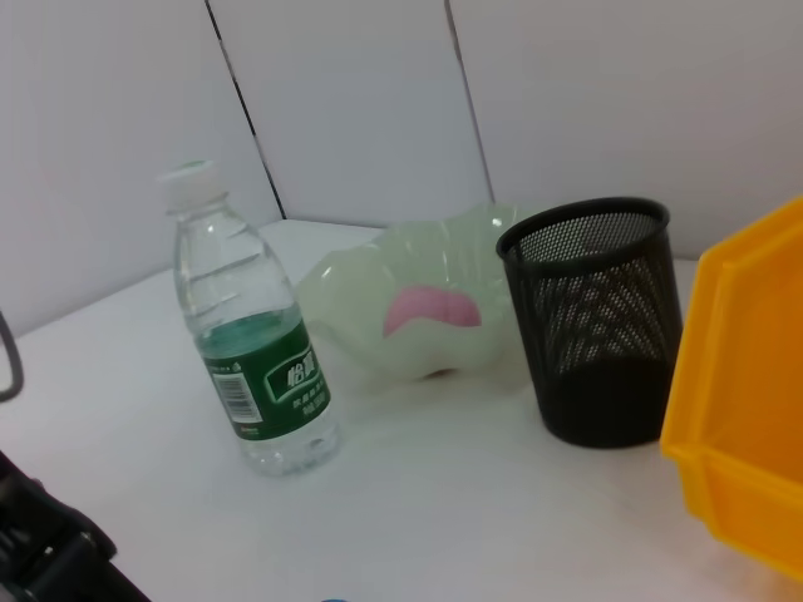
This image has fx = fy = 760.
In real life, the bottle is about 17.8 cm long.
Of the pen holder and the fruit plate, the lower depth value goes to the pen holder.
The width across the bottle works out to 5.7 cm.
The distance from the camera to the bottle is 40.3 cm.
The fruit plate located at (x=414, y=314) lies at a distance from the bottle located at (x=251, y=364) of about 11.7 cm.
